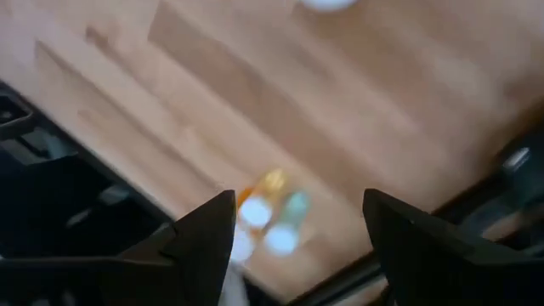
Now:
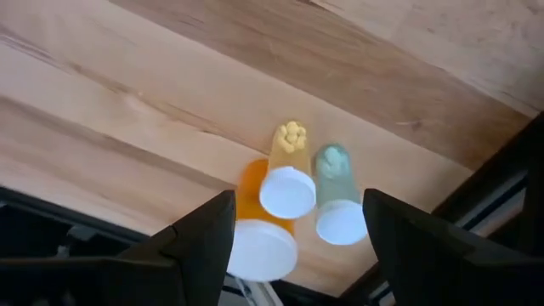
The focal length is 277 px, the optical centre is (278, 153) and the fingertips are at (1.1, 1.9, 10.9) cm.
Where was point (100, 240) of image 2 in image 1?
[128, 204]
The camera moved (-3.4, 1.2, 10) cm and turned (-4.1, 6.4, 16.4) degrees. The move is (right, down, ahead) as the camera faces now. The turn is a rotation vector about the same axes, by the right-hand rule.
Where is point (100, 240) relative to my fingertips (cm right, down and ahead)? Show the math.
Same point in image 1: (128, 204)
Lens distortion: small
With the camera's turn undone = (128, 204) rotated by (4.1, -6.4, -16.4) degrees = (108, 233)
Parallax in x = 108 − 100 = 8 px, too small to triangulate
Estimated depth ≈ 25.3 cm
Right of the camera ≈ -16.4 cm
Down from the camera ≈ 8.1 cm
Offset = (right, down, depth) − fingertips = (-16.4, 8.1, 25.3) − (1.1, 1.9, 10.9) = (-17.5, 6.2, 14.4) cm
Between the fingers? no
